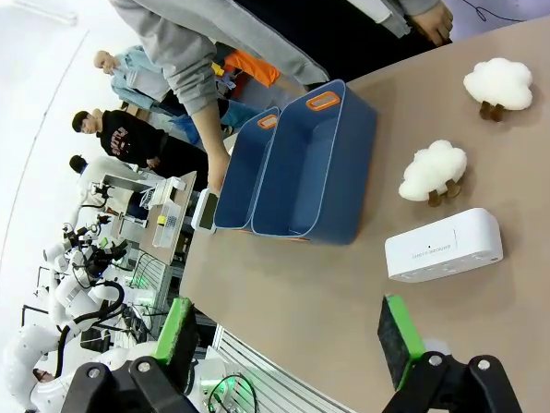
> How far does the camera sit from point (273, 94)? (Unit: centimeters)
About 299.3 cm from the camera.
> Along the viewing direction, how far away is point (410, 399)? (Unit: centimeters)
Roughly 7.5 cm from the viewpoint.
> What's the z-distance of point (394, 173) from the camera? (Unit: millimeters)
Looks like 501 mm.
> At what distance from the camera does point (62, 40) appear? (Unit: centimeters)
328.3 cm, roughly.
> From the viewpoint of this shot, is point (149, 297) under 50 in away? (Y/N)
N
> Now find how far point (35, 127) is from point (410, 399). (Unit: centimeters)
~442.7 cm
